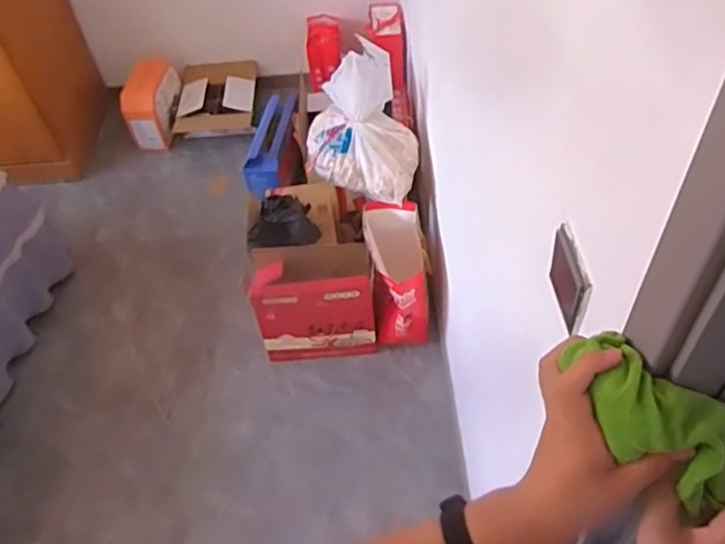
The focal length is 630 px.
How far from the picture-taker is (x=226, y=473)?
157.0cm

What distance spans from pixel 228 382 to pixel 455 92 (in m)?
1.004

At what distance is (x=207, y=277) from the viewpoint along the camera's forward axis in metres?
1.953

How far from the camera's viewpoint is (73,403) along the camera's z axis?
1687 mm

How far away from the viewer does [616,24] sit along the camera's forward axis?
1.381m

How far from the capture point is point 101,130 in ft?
7.496

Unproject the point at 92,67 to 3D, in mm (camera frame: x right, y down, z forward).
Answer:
(-947, -718, 2252)

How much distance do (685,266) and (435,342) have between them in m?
1.310

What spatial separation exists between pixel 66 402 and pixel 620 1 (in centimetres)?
167.9

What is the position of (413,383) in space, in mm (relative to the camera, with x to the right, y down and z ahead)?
(135, 291, 1634)

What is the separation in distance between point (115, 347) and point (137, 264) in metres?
0.303

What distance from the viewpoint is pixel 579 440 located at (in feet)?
1.428

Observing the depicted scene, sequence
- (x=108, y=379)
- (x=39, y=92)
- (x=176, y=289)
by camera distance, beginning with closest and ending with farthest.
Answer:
(x=108, y=379), (x=176, y=289), (x=39, y=92)

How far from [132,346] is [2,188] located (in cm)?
53.0

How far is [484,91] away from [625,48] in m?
0.391

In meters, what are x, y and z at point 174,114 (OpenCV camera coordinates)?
(-0.674, -0.567, 2.290)

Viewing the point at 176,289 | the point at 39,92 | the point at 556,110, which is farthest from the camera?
the point at 39,92

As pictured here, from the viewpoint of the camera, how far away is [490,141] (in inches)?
65.76

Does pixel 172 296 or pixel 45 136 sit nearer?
pixel 172 296

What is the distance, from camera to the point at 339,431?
160.2 cm

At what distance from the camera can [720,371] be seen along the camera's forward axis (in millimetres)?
420

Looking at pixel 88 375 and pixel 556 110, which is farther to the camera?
pixel 88 375
